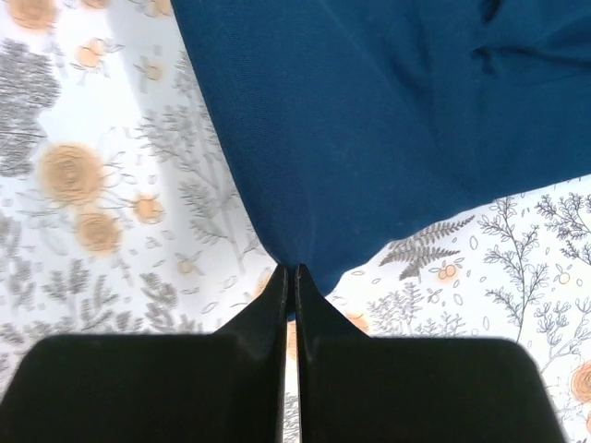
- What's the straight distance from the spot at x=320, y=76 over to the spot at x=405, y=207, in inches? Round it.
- Somewhere around 4 inches.
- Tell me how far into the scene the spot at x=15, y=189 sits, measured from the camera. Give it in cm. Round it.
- Close to 24 centimetres.
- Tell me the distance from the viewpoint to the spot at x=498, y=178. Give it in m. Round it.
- 0.26 metres.
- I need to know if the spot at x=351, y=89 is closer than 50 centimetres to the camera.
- yes
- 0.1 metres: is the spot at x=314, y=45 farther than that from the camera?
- yes
